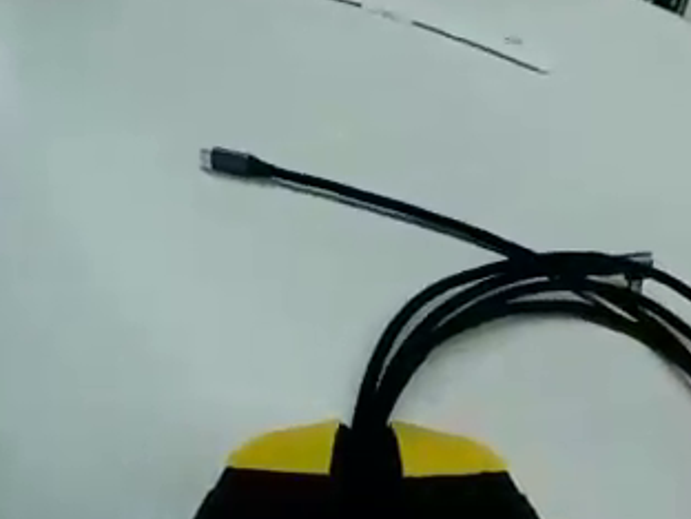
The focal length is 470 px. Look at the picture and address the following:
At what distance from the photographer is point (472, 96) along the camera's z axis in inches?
10.90

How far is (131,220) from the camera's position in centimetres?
18.6

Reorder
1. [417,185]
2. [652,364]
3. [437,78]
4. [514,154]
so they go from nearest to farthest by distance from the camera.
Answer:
[652,364] → [417,185] → [514,154] → [437,78]

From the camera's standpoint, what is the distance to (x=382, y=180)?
212 millimetres

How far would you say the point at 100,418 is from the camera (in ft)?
0.417

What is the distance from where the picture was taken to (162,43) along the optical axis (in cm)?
31.6

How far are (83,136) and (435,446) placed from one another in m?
0.238

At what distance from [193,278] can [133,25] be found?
1.005ft

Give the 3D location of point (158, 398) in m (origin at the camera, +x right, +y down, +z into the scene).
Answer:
(-0.059, 0.044, 0.135)

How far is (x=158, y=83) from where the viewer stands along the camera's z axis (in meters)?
0.270

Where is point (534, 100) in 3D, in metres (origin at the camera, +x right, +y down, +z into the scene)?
(0.126, -0.104, 0.281)

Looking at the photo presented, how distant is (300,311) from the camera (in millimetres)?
161

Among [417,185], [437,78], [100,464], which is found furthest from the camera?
[437,78]

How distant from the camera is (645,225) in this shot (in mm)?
204

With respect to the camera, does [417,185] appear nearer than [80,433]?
No

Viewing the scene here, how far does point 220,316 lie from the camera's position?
0.158 m

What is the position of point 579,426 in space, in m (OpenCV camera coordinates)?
(0.076, 0.057, 0.134)

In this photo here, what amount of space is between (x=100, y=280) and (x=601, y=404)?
7.39 inches

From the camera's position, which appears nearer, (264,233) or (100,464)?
(100,464)

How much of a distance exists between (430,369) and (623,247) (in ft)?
0.386

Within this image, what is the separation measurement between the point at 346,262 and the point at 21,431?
134 millimetres

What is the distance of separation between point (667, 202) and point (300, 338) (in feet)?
0.703

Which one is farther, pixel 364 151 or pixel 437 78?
pixel 437 78
